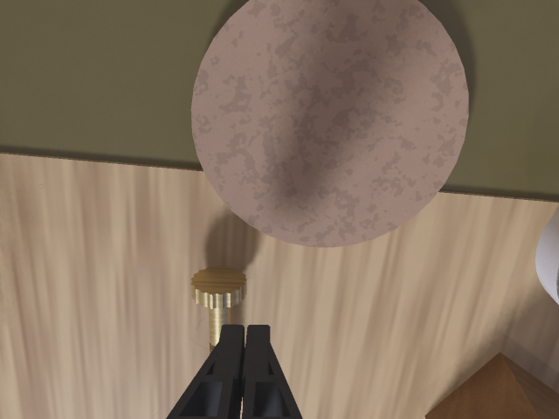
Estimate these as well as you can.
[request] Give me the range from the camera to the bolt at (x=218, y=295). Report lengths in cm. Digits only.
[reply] 15.8
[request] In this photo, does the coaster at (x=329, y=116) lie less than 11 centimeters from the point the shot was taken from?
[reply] no
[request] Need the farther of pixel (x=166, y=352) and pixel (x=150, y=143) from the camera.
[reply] pixel (x=166, y=352)
